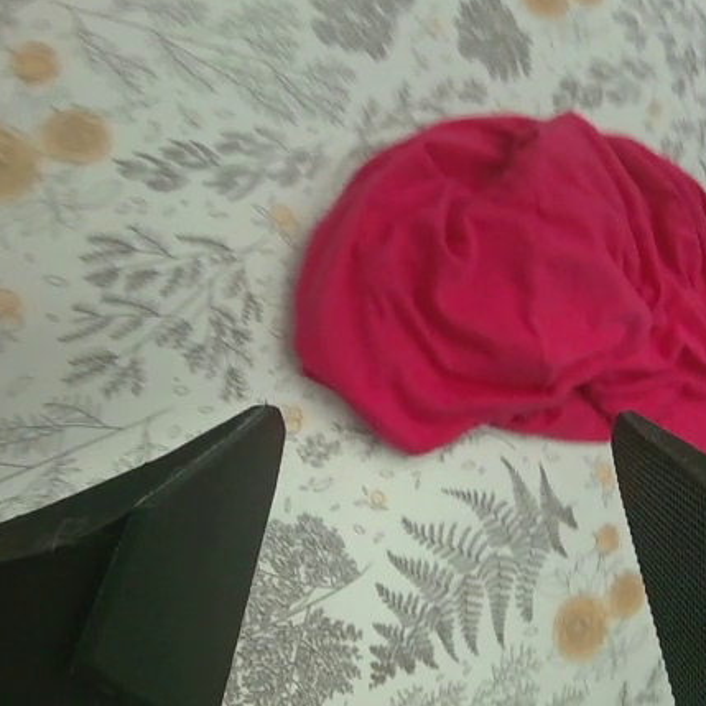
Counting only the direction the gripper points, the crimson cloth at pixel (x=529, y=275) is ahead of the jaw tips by 168 millimeters.
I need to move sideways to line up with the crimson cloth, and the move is 44 millimeters to the right.
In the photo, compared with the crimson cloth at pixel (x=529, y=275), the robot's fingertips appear lower.
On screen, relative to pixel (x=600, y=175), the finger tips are lower.
